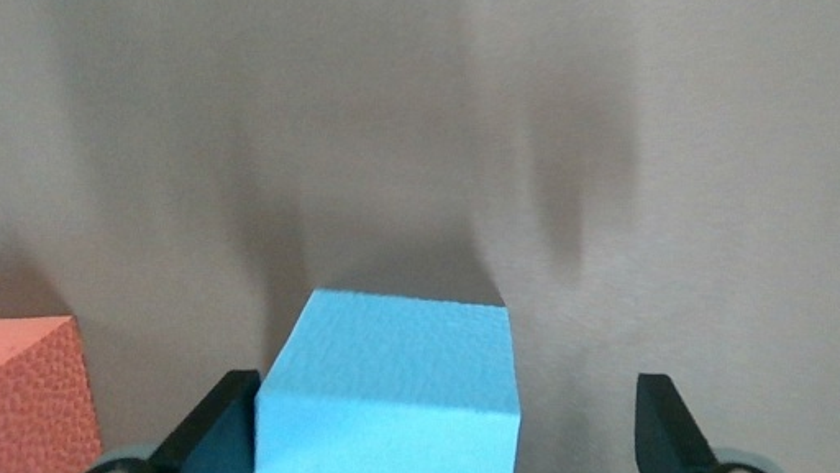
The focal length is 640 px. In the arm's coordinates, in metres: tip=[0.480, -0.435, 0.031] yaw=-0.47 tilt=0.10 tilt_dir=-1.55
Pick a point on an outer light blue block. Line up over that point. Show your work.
Outer light blue block: pixel (389, 427)
Where the gripper would land: (449, 410)
Error right in the image ~ -0.012 m
Error up in the image ~ 0.011 m (measured in the arm's xy plane; from this camera angle, the point appears below the landing spot)
Image right, in the arm's axes = (cos(yaw), sin(yaw)) = (cos(-0.47), sin(-0.47)) = (0.892, -0.453)
Image up, in the arm's axes = (-sin(yaw), cos(yaw)) = (0.453, 0.892)
Move = error right * image right + error up * image up = -0.012 * (0.892, -0.453) + 0.011 * (0.453, 0.892) = (-0.006, 0.015) m
Target = tip + move = (0.480, -0.435) + (-0.006, 0.015) = (0.474, -0.420) m
Distance to move = sqrt((-0.006)**2 + 0.015**2) = 0.016 m
Lined up already (within 0.02 m)? 0.016 < 0.02, so yes
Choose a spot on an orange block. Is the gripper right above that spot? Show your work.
Orange block: pixel (17, 399)
Where the gripper would land: (449, 410)
Error right in the image ~ -0.115 m
Error up in the image ~ 0.003 m
Image right, in the arm's axes = (cos(yaw), sin(yaw)) = (cos(-0.47), sin(-0.47)) = (0.892, -0.453)
Image up, in the arm's axes = (-sin(yaw), cos(yaw)) = (0.453, 0.892)
Move = error right * image right + error up * image up = -0.115 * (0.892, -0.453) + 0.003 * (0.453, 0.892) = (-0.101, 0.055) m
Target = tip + move = (0.480, -0.435) + (-0.101, 0.055) = (0.379, -0.380) m
Distance to move = sqrt((-0.101)**2 + 0.055**2) = 0.115 m
Lined up (within 0.02 m)? 0.115 >= 0.02, so no
